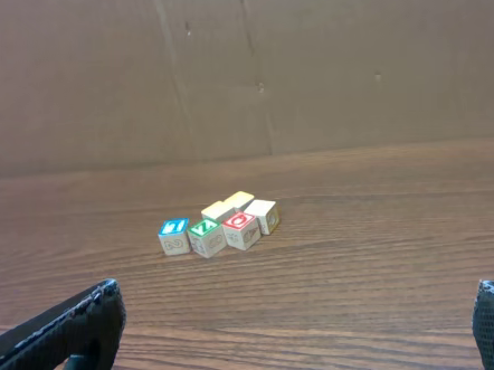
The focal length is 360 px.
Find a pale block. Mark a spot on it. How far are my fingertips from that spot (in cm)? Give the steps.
Where the fingertips would meet: pixel (295, 300), depth ≈ 9.5 cm
Pale block: pixel (206, 234), depth ≈ 40.6 cm
Forward = object depth − fingertip depth = 40.6 − 9.5 = 31.1 cm
Right of the fingertips ≈ -10.1 cm
Down from the fingertips ≈ 4.0 cm
Straight-line distance = √(forward² + right² + down²) = √(31.1² + (-10.1)² + 4.0²) = 32.9 cm
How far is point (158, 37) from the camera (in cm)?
59.3
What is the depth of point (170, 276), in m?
0.396
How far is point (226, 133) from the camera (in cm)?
65.2
